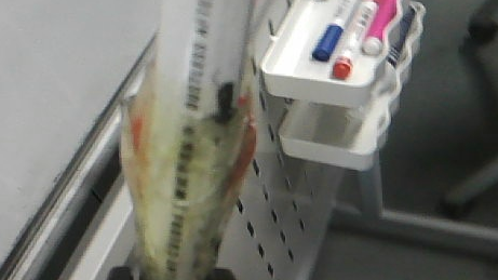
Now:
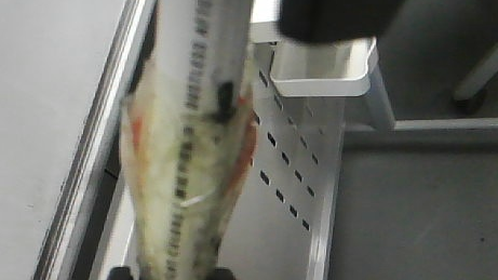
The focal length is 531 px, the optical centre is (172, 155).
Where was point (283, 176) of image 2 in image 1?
[268, 233]
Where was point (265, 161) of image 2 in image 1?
[254, 213]
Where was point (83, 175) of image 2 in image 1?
[80, 173]
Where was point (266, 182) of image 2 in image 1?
[250, 233]
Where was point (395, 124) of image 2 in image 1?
[383, 212]
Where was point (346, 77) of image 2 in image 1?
[351, 149]
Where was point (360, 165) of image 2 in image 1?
[340, 245]
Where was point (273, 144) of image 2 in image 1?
[266, 198]
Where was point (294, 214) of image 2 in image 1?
[270, 273]
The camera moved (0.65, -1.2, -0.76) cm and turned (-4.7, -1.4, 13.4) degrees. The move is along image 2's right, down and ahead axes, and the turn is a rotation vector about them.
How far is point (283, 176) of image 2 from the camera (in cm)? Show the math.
Match in image 1: (268, 233)
Lens distortion: small
Without the rotation = (268, 233) rotated by (4.7, 1.4, -13.4) degrees = (291, 164)
Shift in y = 164 − 176 = -12 px
Pixels from centre = 164 − 155 = 9 px
Depth = (focal length × move down − pixels from centre × move ahead) / shift = (531 × (-1.2) − 9 × (-0.76)) / (-12) = (-637.2 − (-6.84)) / (-12) = -630.36 / (-12) = 52.5 cm
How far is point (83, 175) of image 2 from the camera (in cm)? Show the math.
Match in image 1: (80, 173)
Lens distortion: small
Without the rotation = (80, 173) rotated by (4.7, 1.4, -13.4) degrees = (95, 149)
Shift in y = 149 − 175 = -26 px
Pixels from centre = 149 − 155 = -6 px
Depth = (focal length × move down − pixels from centre × move ahead) / shift = (531 × (-1.2) − (-6) × (-0.76)) / (-26) = (-637.2 − 4.56) / (-26) = -641.76 / (-26) = 24.7 cm
